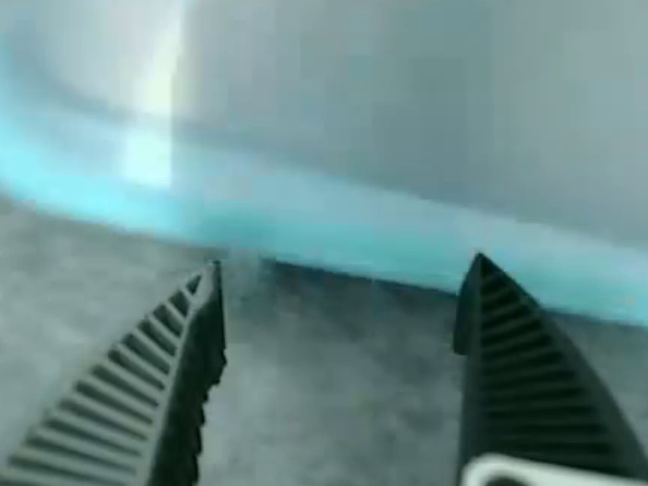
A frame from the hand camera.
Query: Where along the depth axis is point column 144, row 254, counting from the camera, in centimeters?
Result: Depth: 13.7 cm.
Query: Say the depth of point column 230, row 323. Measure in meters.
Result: Its depth is about 0.140 m.
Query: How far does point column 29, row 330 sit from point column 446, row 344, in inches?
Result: Approximately 3.4 in.
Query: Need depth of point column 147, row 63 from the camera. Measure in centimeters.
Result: It's roughly 13.7 cm from the lens.
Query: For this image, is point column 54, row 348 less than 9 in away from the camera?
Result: Yes
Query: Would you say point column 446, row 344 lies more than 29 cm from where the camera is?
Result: No
